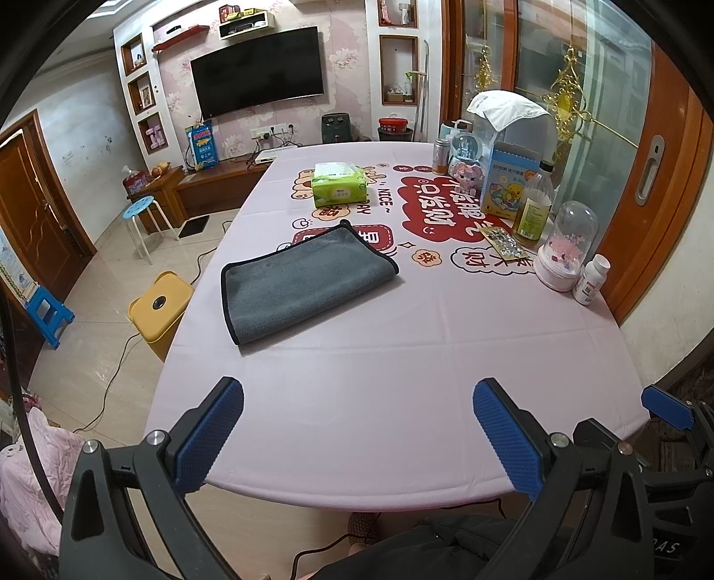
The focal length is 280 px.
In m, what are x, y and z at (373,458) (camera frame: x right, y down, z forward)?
(0.022, 0.189, 0.295)

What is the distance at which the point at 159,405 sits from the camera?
1.109 feet

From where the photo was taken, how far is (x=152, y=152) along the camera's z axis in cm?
185.3

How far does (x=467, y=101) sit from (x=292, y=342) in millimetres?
1656

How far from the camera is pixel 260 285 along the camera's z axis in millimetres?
476

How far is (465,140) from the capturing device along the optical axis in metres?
0.661

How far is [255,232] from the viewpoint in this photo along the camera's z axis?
61.3 cm

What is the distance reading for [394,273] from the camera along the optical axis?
0.470 metres

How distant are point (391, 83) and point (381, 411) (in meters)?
2.305

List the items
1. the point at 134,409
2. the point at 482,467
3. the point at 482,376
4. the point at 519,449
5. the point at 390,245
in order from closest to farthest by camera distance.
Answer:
the point at 519,449 → the point at 482,467 → the point at 482,376 → the point at 390,245 → the point at 134,409

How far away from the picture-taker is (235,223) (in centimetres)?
64.9

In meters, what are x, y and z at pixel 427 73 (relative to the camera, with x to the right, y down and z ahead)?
(0.546, -1.742, 1.491)

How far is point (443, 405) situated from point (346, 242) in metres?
0.354

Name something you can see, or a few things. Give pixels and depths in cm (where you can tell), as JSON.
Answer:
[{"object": "pink table", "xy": [379, 379], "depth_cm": 36.3}, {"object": "black hem", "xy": [227, 306], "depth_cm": 44.2}, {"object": "yellow stool", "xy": [161, 306], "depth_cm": 88.9}, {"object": "glass dome", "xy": [564, 254]}, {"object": "white pill bottle", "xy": [591, 278], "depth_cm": 37.7}, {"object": "green tissue pack", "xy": [338, 185], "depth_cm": 61.9}]

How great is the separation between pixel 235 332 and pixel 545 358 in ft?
1.609

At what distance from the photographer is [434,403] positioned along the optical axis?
0.336 metres

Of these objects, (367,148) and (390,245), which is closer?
(390,245)

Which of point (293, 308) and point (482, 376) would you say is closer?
point (482, 376)
